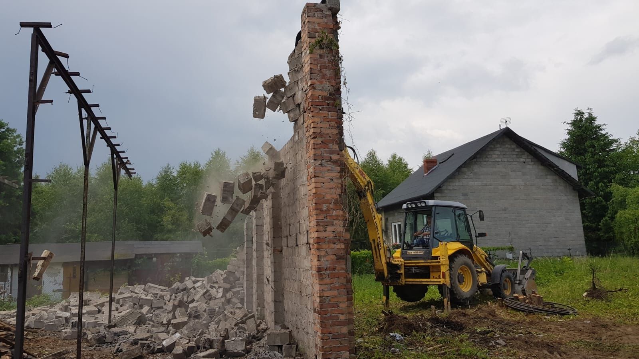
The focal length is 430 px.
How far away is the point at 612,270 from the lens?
15258 mm

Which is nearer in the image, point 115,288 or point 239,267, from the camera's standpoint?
point 239,267

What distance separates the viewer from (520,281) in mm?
12359

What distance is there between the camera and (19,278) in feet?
17.3

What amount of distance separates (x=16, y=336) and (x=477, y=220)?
678 inches

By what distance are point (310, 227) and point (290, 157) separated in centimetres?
206

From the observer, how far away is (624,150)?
1511 inches

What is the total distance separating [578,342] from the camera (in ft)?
24.7

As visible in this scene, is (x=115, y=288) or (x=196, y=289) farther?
(x=115, y=288)

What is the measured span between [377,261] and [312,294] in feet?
14.9

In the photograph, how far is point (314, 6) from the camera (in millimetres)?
6301

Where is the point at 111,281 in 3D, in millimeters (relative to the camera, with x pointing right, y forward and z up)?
(-5522, 11375, -2721)

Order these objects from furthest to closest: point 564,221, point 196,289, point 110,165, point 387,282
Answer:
point 110,165
point 564,221
point 196,289
point 387,282

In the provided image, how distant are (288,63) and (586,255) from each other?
18.1 meters

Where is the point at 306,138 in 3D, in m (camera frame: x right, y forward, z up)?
(-0.19, 6.46, 0.62)

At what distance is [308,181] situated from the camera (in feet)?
20.7

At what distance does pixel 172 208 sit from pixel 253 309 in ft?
118

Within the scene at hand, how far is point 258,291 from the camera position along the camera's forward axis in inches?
418

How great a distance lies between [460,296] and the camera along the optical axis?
10.6m

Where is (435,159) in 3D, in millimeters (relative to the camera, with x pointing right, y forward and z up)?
(6476, 23984, 1107)

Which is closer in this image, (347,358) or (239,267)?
(347,358)

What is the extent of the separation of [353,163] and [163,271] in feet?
66.0

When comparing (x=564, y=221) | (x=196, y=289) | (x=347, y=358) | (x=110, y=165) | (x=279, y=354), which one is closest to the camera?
(x=347, y=358)
